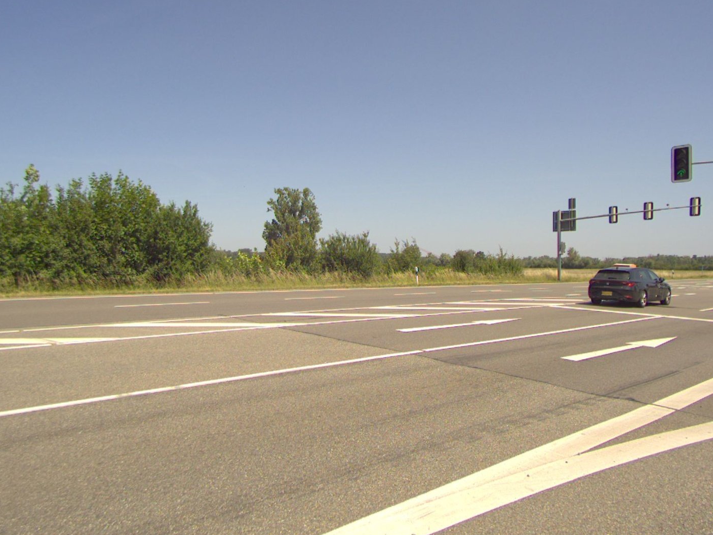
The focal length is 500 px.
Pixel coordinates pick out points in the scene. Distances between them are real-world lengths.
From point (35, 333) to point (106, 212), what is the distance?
1327 centimetres

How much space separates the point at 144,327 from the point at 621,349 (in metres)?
8.59

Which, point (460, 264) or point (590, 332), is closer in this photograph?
point (590, 332)

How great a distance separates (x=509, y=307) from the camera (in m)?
15.9

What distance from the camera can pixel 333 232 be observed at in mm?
31244

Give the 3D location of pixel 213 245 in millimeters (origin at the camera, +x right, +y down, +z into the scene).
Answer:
(-7730, -1139, 26343)

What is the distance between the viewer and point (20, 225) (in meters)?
18.0

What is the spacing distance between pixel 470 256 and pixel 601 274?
2367 cm

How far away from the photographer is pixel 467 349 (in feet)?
27.6

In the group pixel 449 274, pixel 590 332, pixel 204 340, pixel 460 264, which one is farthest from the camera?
pixel 460 264

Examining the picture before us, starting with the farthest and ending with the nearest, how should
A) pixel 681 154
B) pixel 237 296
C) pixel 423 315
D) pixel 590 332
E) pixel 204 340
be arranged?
1. pixel 681 154
2. pixel 237 296
3. pixel 423 315
4. pixel 590 332
5. pixel 204 340

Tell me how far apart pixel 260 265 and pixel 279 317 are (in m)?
17.2

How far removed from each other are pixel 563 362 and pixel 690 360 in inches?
84.3

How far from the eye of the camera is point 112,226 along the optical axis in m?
19.3

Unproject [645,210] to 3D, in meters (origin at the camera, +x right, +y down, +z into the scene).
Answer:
(22.84, -4.38, 42.03)

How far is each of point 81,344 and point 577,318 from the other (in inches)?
462

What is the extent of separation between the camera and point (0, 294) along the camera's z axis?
590 inches

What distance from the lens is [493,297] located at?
1960 cm

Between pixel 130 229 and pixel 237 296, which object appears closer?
pixel 237 296

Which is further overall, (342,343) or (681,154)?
(681,154)

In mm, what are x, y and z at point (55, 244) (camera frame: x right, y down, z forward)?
(-11693, -831, 18364)

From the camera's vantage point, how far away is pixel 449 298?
1859 cm

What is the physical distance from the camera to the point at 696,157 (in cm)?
2014
